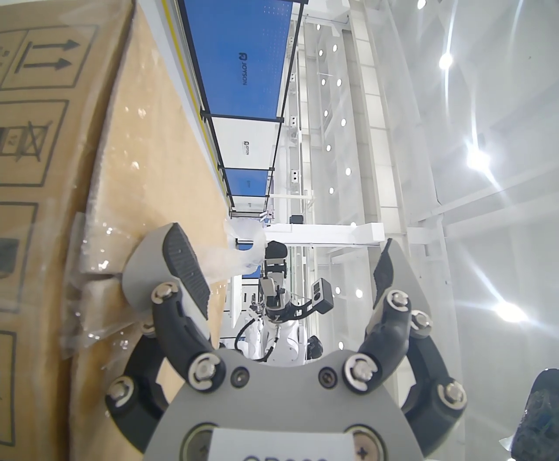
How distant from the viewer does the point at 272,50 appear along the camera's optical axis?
6.953 feet

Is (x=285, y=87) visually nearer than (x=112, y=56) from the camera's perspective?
No

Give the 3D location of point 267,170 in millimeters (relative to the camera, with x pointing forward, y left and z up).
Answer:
(4503, 373, 1310)

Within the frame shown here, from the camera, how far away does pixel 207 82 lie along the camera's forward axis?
2.459 meters

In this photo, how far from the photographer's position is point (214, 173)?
4.059 meters

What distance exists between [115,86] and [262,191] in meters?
5.669

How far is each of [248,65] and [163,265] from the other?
2.910 m

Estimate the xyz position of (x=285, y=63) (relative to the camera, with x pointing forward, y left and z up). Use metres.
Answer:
(2.454, -0.005, 2.026)

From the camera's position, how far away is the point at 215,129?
3.229 m

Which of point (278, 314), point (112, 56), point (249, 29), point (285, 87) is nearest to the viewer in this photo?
point (112, 56)

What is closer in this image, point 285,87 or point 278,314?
point 278,314

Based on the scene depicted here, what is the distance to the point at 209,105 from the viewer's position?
110.33 inches

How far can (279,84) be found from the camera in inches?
99.38

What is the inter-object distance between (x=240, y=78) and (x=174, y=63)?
78.1 centimetres

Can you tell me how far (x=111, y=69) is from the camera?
0.073m

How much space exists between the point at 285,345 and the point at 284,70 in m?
2.907

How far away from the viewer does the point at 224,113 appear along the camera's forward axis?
295.6 cm

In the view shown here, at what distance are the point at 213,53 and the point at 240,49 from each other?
307 mm

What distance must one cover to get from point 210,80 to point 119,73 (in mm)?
3067

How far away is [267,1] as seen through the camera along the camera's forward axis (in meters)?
1.683

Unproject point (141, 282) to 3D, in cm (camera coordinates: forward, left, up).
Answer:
(7.7, 5.5, -2.0)

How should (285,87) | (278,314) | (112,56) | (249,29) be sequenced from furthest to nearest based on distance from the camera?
1. (285,87)
2. (249,29)
3. (278,314)
4. (112,56)
